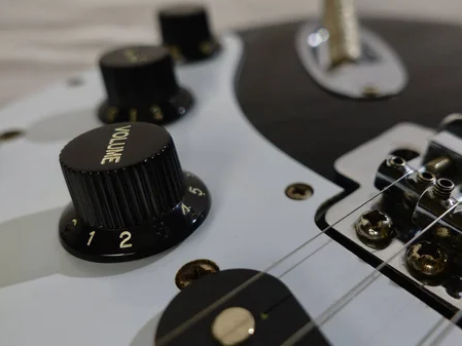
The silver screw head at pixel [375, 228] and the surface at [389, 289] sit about 0.5 inches from each other.
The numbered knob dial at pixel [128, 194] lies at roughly 4.3 inches from the camera.
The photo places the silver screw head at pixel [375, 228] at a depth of 4.6 inches.
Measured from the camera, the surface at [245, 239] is 4.7 inches away.
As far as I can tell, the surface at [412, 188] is 4.7 inches from the camera.
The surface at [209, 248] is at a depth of 4.6 inches.
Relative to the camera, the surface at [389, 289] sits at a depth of 4.3 inches.
